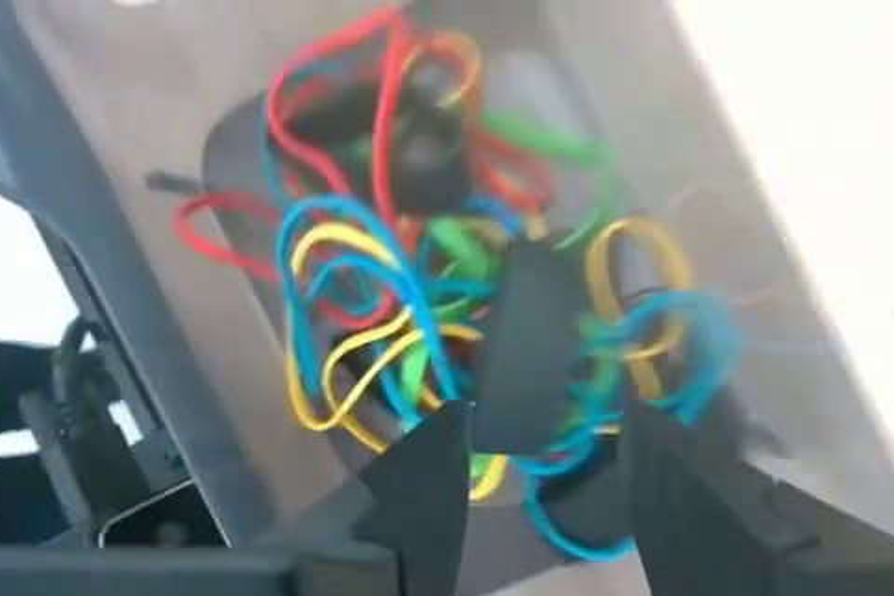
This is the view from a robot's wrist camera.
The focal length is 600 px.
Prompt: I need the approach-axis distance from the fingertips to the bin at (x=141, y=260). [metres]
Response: I'd say 0.099 m.

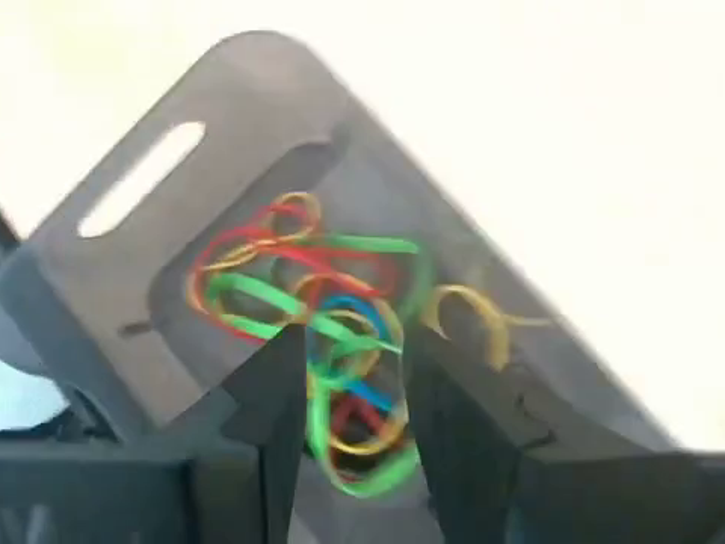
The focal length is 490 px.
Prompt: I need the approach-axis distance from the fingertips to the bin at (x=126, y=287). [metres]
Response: I'd say 0.108 m.

